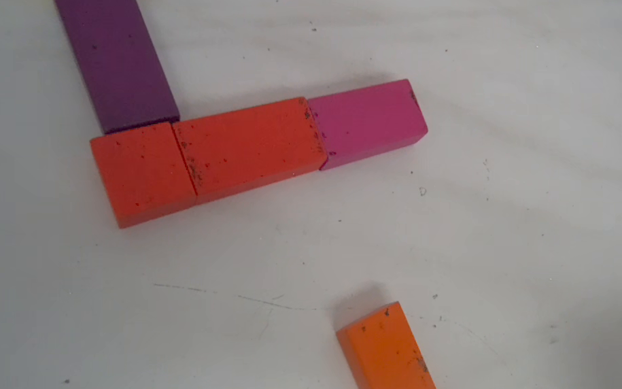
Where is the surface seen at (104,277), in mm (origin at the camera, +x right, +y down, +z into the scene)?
(-77, 30, 180)

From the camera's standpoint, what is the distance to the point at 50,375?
0.17 m

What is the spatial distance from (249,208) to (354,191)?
2.07 inches

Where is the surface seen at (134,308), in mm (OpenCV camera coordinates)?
(-66, 42, 179)

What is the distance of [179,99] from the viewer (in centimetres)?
21.2

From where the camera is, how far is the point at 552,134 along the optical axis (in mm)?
283

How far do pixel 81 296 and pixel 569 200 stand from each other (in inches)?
10.42

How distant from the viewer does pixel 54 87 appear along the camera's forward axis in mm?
197

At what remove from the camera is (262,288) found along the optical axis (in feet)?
0.64

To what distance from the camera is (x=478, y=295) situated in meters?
0.23

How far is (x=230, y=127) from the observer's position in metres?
0.20

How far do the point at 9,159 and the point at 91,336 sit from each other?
69mm

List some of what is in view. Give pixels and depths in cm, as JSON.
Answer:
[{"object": "red blocks", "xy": [247, 147], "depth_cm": 19.8}, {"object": "purple block", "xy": [115, 55], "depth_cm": 19.4}, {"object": "orange block", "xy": [395, 383], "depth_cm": 18.4}]

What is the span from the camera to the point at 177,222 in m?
0.20

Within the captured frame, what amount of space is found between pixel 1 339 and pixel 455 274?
0.19m

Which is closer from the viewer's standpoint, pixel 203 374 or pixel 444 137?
pixel 203 374

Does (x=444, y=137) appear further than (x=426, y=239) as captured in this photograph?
Yes

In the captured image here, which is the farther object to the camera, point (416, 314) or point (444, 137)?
point (444, 137)
